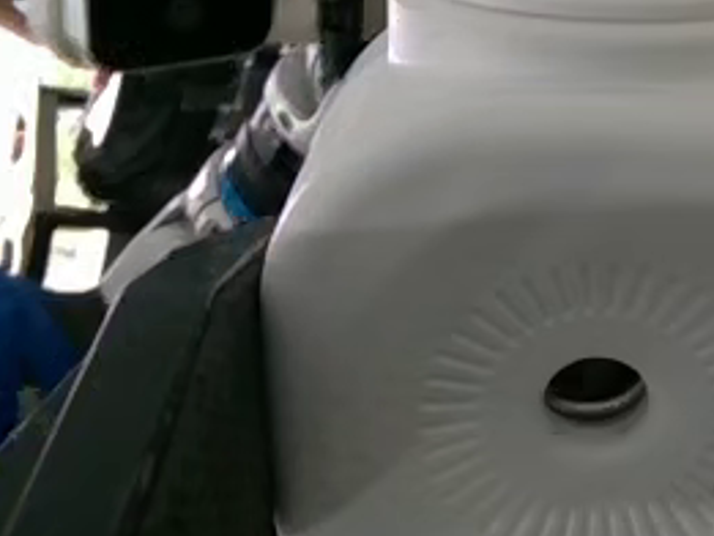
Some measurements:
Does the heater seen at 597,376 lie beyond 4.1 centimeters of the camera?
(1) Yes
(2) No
1
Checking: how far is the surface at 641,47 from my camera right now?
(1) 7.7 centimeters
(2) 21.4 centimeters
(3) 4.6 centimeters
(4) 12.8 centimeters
1
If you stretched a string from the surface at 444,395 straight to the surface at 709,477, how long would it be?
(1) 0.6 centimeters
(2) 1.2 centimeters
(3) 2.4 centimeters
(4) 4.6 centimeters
3
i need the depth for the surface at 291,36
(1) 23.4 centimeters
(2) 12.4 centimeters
1
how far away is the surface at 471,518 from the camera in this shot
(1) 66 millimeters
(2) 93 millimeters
2
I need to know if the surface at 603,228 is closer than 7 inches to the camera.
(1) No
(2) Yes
2
